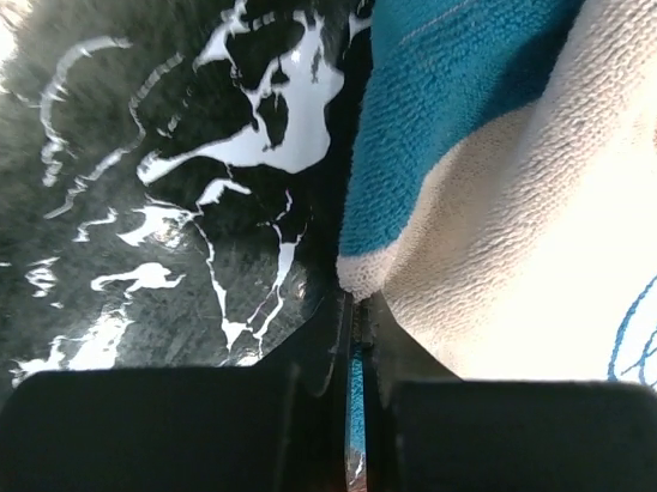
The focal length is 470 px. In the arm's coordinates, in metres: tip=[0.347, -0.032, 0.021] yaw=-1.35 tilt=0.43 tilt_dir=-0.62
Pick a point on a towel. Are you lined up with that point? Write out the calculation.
Towel: at (546, 208)
Spot straight below the gripper: (350, 280)
Offset right in the image ≈ 0.048 m
Offset up in the image ≈ 0.035 m
Image right, in the arm's axes = (cos(yaw), sin(yaw)) = (cos(-1.35), sin(-1.35)) = (0.219, -0.976)
Image up, in the arm's axes = (-sin(yaw), cos(yaw)) = (0.976, 0.219)
Move = offset right · image right + offset up · image up = 0.048 · (0.219, -0.976) + 0.035 · (0.976, 0.219) = (0.045, -0.039) m
New position = tip + move = (0.347, -0.032) + (0.045, -0.039) = (0.392, -0.071) m
Distance to move = √(0.045² + (-0.039)²) = 0.060 m
Lined up (within 0.02 m)? 0.060 ≥ 0.02, so no
